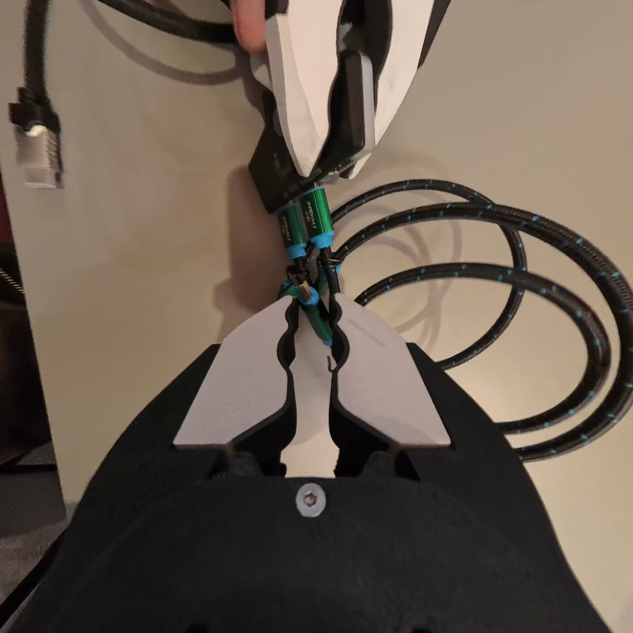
Is pixel (15, 613) or is pixel (10, 417) the farther one from the camera? Answer in JSON.
Answer:
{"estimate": "pixel (15, 613)"}
Identify the one closer to the camera: pixel (546, 442) or pixel (543, 213). Answer in JSON.
Answer:
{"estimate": "pixel (546, 442)"}
Pixel (394, 25) is how far from the camera? Use cm. Answer in JSON.
Answer:
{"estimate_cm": 11.2}
How far from the camera would you say pixel (45, 87) is? Use cm. Answer in JSON.
Answer:
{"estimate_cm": 17.5}
In this photo, does pixel (308, 461) lie less than 13 centimeters from the point the shot was taken from? Answer in JSON.
Answer:
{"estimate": false}
